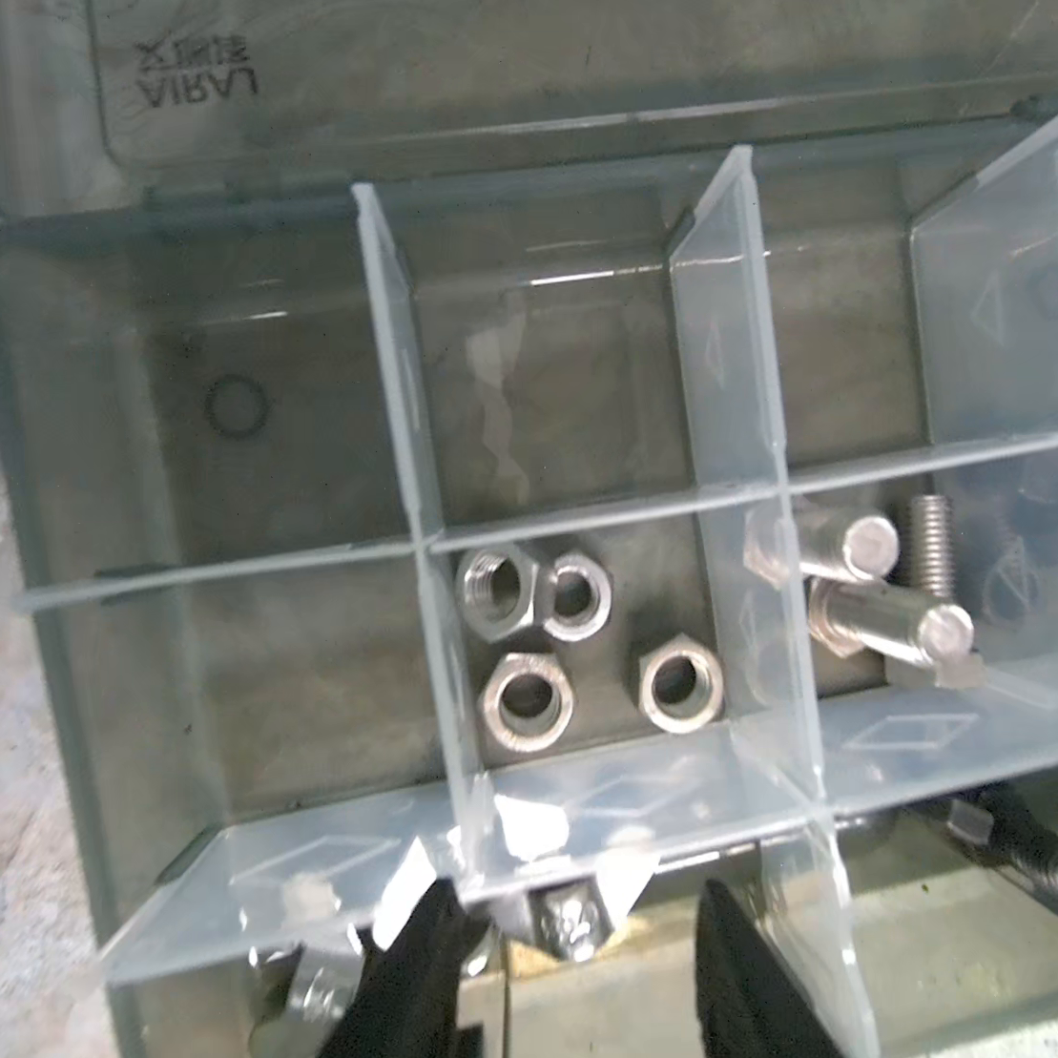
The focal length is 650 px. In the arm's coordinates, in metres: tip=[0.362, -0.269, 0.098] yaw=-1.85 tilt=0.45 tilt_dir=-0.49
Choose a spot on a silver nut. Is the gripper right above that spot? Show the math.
Silver nut: at (529, 699)
Spot straight below the gripper: (541, 737)
Offset right in the picture ≈ -0.003 m
Offset up in the picture ≈ 0.006 m
Picture right, in the arm's axes = (cos(yaw), sin(yaw)) = (cos(-1.85), sin(-1.85)) = (-0.276, -0.961)
Picture up, in the arm's axes = (-sin(yaw), cos(yaw)) = (0.961, -0.276)
Move = offset right * picture right + offset up * picture up = -0.003 * (-0.276, -0.961) + 0.006 * (0.961, -0.276) = (0.007, 0.001) m
Target = tip + move = (0.362, -0.269) + (0.007, 0.001) = (0.369, -0.268) m
Distance to move = sqrt(0.007^2 + 0.001^2) = 0.007 m
Lined up (within 0.02 m)? 0.007 < 0.02, so yes
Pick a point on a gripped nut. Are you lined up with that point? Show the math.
Gripped nut: at (580, 580)
Spot straight below the gripper: (541, 737)
Offset right in the picture ≈ 0.011 m
Offset up in the picture ≈ 0.038 m
Picture right, in the arm's axes = (cos(yaw), sin(yaw)) = (cos(-1.85), sin(-1.85)) = (-0.276, -0.961)
Picture up, in the arm's axes = (-sin(yaw), cos(yaw)) = (0.961, -0.276)
Move = offset right * picture right + offset up * picture up = 0.011 * (-0.276, -0.961) + 0.038 * (0.961, -0.276) = (0.033, -0.021) m
Target = tip + move = (0.362, -0.269) + (0.033, -0.021) = (0.395, -0.290) m
Distance to move = sqrt(0.033^2 + (-0.021)^2) = 0.039 m
Lined up (within 0.02 m)? 0.039 >= 0.02, so no
